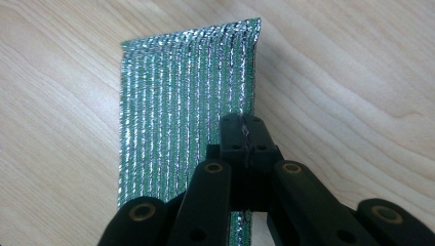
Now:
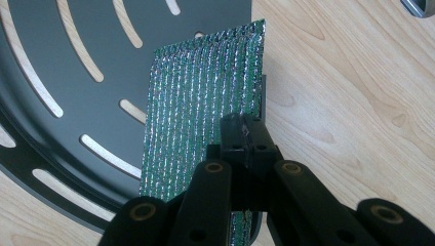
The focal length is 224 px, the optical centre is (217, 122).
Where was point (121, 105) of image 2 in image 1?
out of view
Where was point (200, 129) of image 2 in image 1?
moved
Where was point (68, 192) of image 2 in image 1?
out of view
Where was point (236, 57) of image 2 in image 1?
moved
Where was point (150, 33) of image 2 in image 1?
out of view
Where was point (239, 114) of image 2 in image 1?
moved
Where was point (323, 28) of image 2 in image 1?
out of view
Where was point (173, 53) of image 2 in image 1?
moved
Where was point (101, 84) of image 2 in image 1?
out of view
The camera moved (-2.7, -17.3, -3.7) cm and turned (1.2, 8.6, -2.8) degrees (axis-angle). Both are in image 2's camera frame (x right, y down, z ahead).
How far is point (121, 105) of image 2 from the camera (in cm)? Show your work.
Match in image 1: out of view, so can't triangulate
Depth ≈ 17.4 cm
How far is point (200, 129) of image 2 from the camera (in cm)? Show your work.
Match in image 1: it moved, so can't triangulate
Depth ≈ 14.0 cm
